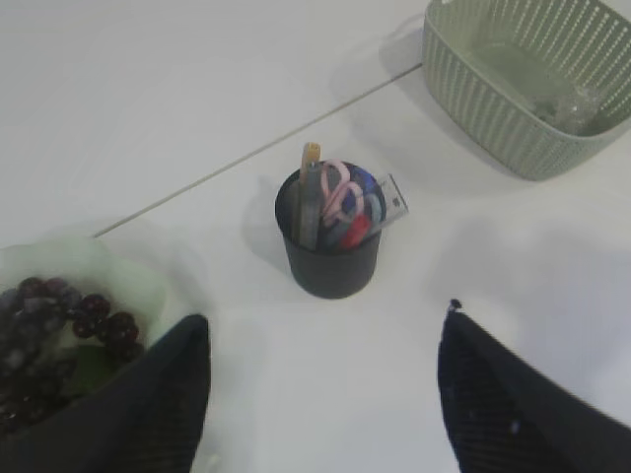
Question: Estimate the distance from the camera to the spot at pixel (301, 430).
Answer: The spot at pixel (301, 430) appears at a camera distance of 38 cm.

Question: Is the spot at pixel (606, 137) less than 60 cm away from where the picture was taken? Yes or no?
Answer: Yes.

Question: Depth difference? the spot at pixel (335, 422) vs. the spot at pixel (539, 443).
Answer: Along the optical axis, the spot at pixel (335, 422) lies beyond the spot at pixel (539, 443) by 31 cm.

Question: From this vantage point, how far off is the spot at pixel (612, 42)?
Answer: The estimated depth of the spot at pixel (612, 42) from the camera is 46 cm.

Question: Report the depth value at the spot at pixel (474, 367).
Answer: The range from the camera to the spot at pixel (474, 367) is 10 cm.

Question: From this vantage point, how far off is the spot at pixel (337, 26)?
Answer: Looking through the camera, the spot at pixel (337, 26) is about 58 cm away.

Question: How far from the spot at pixel (539, 443) is the spot at pixel (612, 42)?
Answer: The 3D distance between the spot at pixel (612, 42) and the spot at pixel (539, 443) comes to 51 cm.

